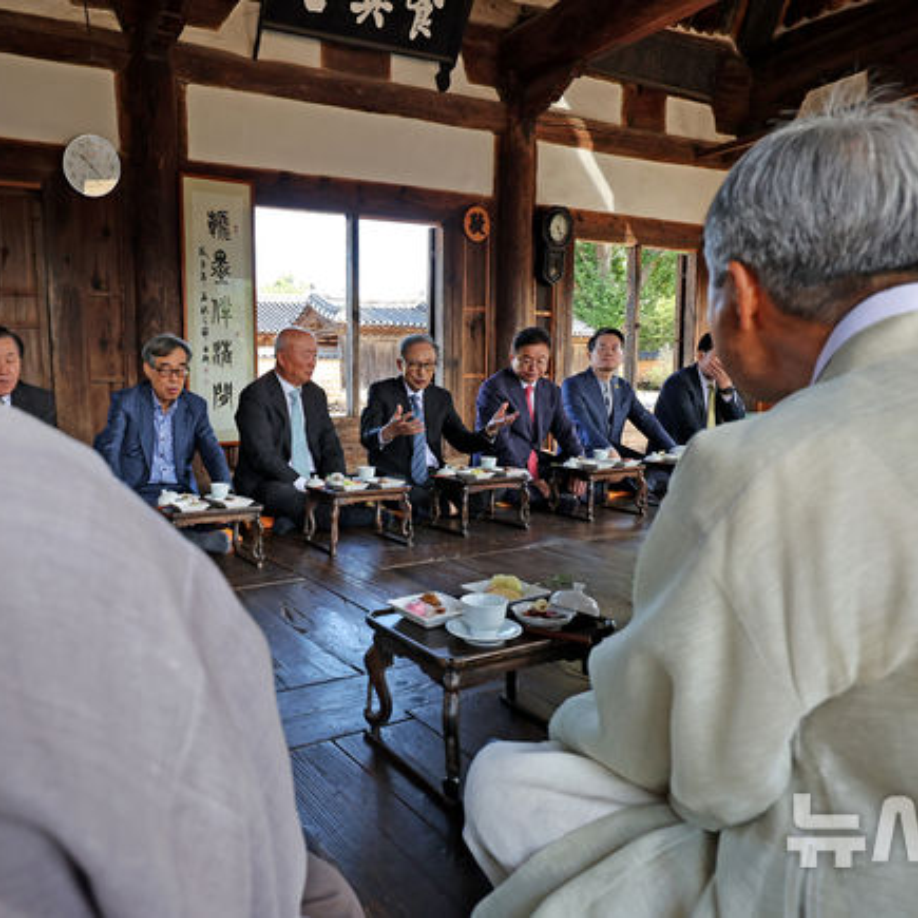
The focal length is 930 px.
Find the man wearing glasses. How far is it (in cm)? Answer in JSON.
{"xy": [418, 421], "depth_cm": 444.5}
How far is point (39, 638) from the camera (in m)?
0.846
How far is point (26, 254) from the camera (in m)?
4.374
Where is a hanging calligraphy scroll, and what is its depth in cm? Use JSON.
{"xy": [220, 294], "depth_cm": 473.9}
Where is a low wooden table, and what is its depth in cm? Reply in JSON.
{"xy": [459, 676], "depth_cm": 194.8}
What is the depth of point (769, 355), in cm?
141.8
